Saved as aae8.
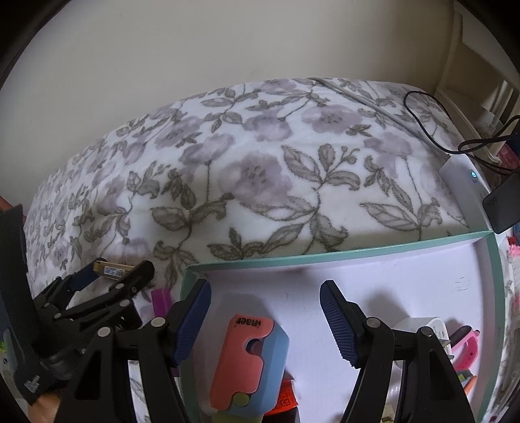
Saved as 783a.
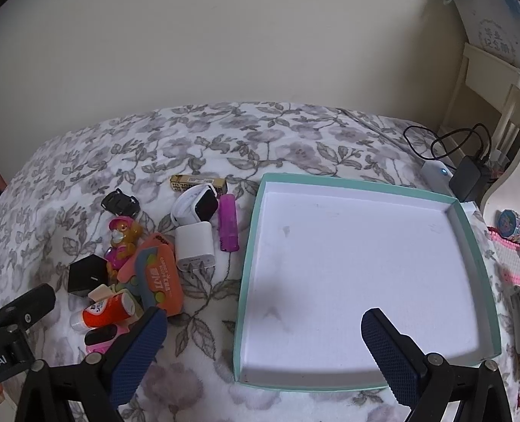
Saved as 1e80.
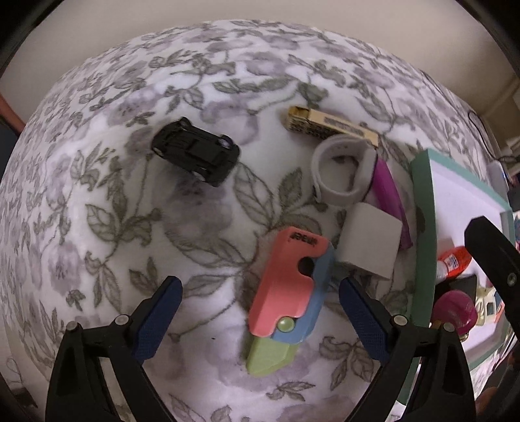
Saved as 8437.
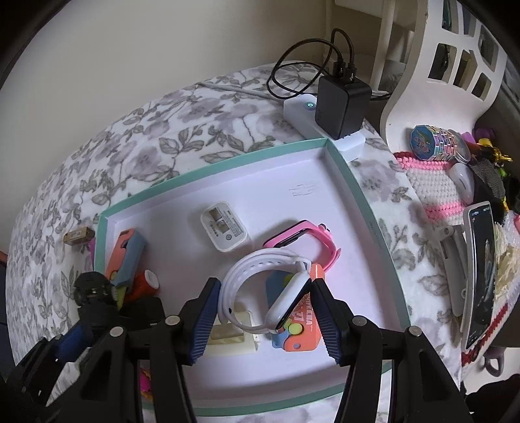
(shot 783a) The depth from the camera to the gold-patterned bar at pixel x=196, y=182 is 30.3 centimeters.
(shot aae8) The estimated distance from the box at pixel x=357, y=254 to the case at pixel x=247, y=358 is 9.9 centimeters.
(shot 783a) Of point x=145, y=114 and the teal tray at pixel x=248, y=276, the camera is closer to the teal tray at pixel x=248, y=276.
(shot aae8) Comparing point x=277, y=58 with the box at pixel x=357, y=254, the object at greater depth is point x=277, y=58.
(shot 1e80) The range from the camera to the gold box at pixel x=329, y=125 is 14.0 centimeters.
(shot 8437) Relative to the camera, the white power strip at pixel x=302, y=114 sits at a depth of 21.8 centimeters.
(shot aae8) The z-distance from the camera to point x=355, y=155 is 18.3 centimeters.
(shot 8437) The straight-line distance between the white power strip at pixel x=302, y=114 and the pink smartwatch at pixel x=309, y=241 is 15.9 centimeters.
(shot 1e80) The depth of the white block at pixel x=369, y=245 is 11.2 centimeters.
